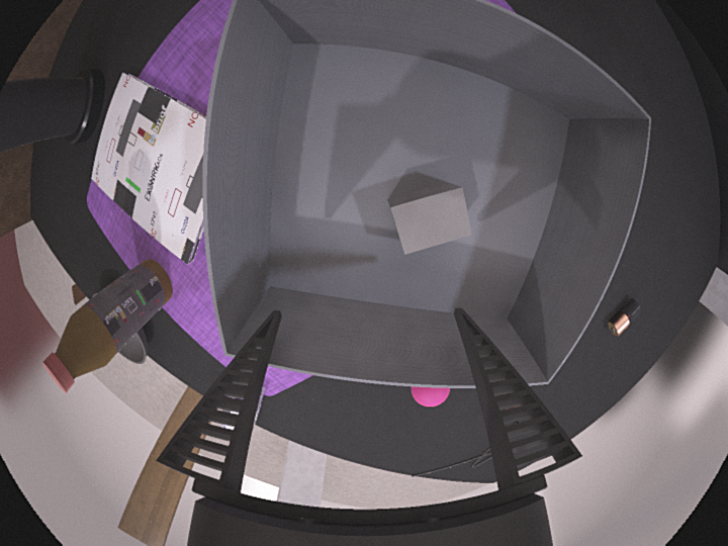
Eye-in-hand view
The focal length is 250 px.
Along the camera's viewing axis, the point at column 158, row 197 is 16 centimeters out.
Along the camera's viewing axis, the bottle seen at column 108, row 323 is 12 centimeters out.
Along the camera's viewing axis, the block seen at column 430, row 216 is 14 centimeters out.
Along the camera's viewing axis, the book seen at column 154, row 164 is 15 centimeters out.
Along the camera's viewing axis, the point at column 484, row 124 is 14 centimeters out.
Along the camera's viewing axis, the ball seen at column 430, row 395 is 21 centimeters out.
